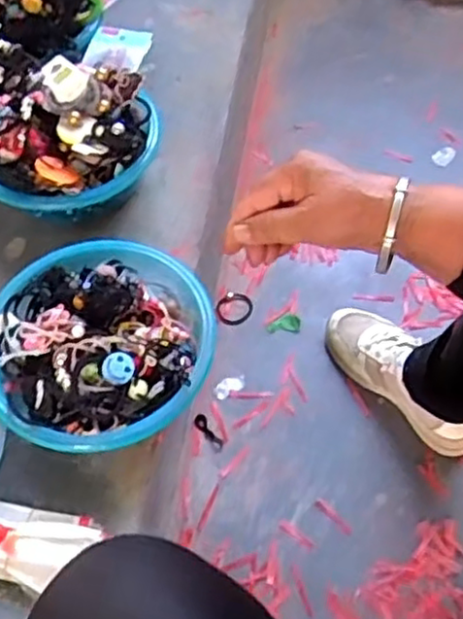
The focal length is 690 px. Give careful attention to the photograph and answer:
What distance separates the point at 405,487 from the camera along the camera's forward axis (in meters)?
0.854

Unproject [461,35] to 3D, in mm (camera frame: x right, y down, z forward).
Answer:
(432, -514, 1275)

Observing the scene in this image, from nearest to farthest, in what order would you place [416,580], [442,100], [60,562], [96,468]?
[60,562], [96,468], [416,580], [442,100]

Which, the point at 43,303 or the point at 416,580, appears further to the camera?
the point at 416,580

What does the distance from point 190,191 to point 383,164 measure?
1.341 ft

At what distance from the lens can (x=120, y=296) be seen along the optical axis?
27.69 inches

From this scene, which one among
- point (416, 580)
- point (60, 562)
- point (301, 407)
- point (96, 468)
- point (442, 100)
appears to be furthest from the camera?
point (442, 100)

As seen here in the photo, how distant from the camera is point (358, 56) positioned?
1281mm

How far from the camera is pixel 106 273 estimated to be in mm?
708

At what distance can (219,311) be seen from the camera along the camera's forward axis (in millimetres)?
1007

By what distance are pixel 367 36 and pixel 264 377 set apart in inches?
28.94

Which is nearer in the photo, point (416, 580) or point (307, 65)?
point (416, 580)

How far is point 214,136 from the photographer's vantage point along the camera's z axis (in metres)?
0.929

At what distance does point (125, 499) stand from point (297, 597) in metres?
0.244

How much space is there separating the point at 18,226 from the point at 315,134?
58.6 cm

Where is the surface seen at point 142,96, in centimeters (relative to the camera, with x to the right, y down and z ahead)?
(-10.8, -25.9, 84.6)

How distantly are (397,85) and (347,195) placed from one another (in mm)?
908

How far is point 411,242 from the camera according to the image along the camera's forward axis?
43.0 cm

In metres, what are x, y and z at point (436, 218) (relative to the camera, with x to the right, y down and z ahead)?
(0.127, -0.056, 0.421)

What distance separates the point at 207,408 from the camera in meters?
0.914

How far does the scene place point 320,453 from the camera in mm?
879

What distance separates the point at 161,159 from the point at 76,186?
0.509ft
